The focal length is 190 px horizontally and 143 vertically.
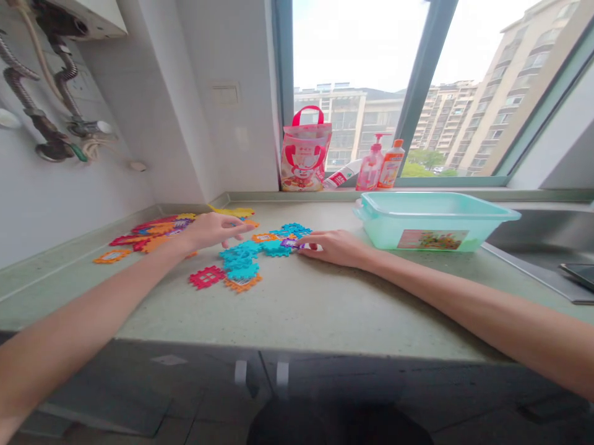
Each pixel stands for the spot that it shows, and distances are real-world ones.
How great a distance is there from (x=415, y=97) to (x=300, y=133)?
40.5 centimetres

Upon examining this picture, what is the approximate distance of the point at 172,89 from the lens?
0.424 metres

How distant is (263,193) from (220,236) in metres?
0.443

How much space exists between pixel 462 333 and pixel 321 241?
0.234 m

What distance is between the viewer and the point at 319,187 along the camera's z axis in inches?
29.01

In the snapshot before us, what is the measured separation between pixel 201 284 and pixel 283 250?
0.173 metres

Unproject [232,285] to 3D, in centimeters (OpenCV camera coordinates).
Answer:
(-10.9, 14.0, 31.8)

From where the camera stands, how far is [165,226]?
0.480 m

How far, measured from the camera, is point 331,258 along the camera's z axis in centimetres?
36.2

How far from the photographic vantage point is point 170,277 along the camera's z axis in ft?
1.093

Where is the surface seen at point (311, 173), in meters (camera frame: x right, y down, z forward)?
(0.047, -0.224, 0.661)

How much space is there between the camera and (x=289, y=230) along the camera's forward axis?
1.632 ft

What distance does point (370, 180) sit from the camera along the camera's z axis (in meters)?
0.725

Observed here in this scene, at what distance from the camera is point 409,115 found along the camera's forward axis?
26.29 inches

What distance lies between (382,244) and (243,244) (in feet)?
0.988

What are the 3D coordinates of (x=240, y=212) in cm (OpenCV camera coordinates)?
(-18.4, -4.4, 60.7)

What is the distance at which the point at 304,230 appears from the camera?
0.508 meters

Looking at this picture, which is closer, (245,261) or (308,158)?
(245,261)

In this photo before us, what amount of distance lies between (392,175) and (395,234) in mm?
442
